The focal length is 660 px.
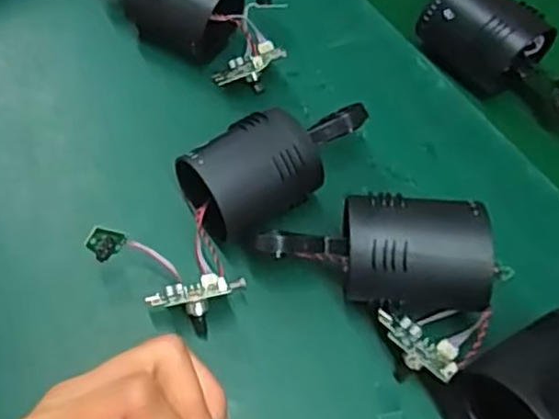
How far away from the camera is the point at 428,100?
0.462 meters

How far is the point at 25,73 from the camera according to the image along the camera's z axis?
0.439m

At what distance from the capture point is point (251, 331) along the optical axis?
1.214 feet

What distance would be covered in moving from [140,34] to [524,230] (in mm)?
275

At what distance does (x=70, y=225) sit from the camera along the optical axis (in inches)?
15.16

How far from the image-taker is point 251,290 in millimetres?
376

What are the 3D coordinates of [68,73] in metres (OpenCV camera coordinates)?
(-0.150, -0.097, 0.446)

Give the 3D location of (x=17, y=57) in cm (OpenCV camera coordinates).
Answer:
(-19.0, -11.0, 44.7)

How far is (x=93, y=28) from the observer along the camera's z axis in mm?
468

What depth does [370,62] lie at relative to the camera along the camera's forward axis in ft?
1.547

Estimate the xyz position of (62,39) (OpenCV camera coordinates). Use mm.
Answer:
(-160, -125, 460)

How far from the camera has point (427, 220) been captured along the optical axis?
35.1cm

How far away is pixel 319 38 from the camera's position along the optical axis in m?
0.477

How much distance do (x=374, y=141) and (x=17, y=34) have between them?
0.266 meters
